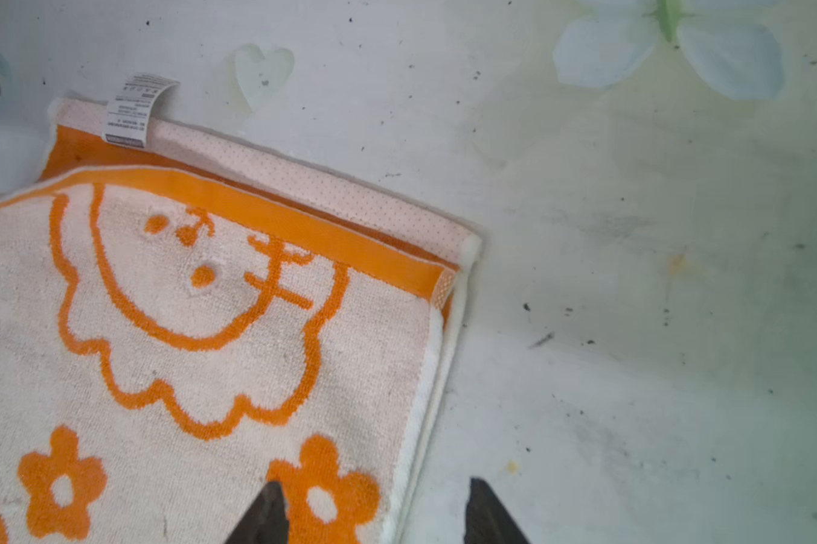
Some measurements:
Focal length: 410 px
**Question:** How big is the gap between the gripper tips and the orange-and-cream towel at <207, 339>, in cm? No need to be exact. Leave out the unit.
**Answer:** 13

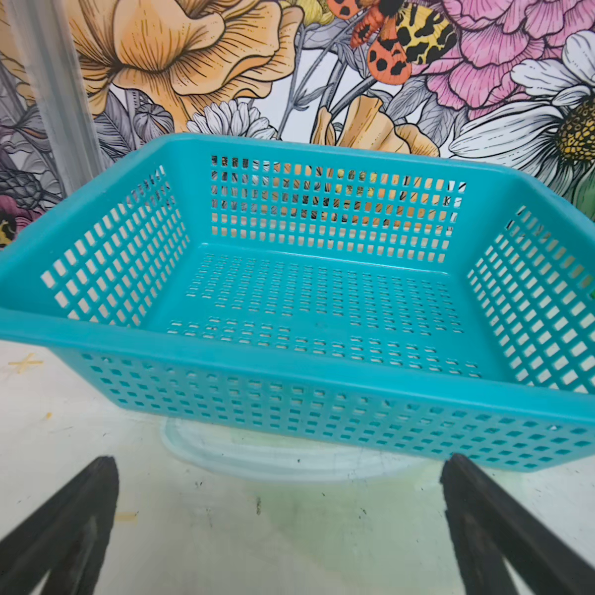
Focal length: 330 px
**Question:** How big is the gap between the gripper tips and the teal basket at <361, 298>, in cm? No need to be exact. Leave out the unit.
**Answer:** 25

